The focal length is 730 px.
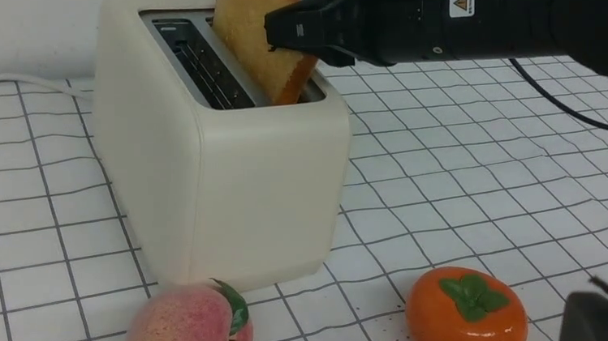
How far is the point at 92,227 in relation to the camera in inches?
23.53

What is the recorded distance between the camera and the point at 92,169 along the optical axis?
0.657 m

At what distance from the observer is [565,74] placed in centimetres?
103.1

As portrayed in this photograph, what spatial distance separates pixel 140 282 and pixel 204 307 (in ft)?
0.408

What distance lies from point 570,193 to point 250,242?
0.428 meters

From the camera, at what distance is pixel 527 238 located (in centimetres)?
70.5

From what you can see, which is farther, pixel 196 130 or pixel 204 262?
pixel 204 262

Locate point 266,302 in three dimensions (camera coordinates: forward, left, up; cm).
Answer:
(56.7, 2.9, -10.2)

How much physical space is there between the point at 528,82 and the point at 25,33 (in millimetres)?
631

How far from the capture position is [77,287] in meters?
0.544

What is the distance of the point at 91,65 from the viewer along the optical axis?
0.799 metres

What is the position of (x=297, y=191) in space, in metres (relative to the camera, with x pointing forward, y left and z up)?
(0.498, 0.004, -0.014)

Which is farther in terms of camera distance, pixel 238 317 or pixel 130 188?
pixel 130 188

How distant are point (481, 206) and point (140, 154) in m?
0.365

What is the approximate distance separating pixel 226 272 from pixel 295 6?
0.624 ft

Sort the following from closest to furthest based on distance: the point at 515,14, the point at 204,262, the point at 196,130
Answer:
the point at 515,14 → the point at 196,130 → the point at 204,262

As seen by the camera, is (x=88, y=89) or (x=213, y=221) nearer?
(x=213, y=221)

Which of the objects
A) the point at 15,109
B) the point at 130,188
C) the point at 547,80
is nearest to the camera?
the point at 130,188

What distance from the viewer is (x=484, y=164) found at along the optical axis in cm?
79.7

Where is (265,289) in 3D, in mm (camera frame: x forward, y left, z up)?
(579, 30, -94)

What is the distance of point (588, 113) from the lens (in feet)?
3.101

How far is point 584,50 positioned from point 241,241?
255 mm

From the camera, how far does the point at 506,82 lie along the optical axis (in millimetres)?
982
